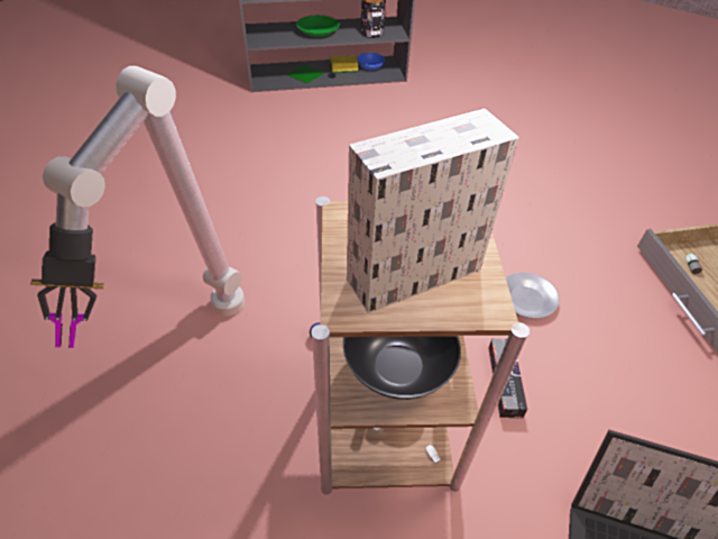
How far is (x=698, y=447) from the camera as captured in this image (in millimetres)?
1071

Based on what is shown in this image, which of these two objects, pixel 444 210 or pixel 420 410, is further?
pixel 420 410

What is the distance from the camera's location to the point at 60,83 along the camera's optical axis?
1945 mm

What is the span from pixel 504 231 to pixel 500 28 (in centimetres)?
132.6

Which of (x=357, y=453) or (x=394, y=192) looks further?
(x=357, y=453)

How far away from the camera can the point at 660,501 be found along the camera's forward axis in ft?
2.989

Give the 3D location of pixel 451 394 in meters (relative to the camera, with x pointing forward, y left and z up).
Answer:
(0.853, -0.147, -0.198)

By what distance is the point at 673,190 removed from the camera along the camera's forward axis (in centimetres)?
162.9

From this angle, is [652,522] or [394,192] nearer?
[394,192]

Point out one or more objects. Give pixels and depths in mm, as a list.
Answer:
- plate (532,294): 1325 mm
- box (424,206): 563 mm
- bowl (403,363): 885 mm

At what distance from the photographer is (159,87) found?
800 millimetres

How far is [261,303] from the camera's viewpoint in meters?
1.286

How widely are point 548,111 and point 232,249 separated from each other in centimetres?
123.3

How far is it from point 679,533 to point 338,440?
0.618 metres

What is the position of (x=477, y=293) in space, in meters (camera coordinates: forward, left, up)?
(0.681, -0.150, -0.031)

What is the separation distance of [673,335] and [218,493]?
1062 mm

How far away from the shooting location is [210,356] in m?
1.182

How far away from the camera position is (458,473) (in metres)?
0.943
